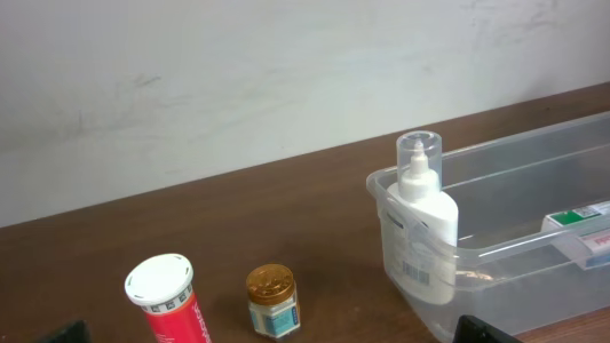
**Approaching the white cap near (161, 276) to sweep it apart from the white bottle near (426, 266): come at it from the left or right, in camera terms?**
right

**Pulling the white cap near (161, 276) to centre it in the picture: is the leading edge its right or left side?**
right

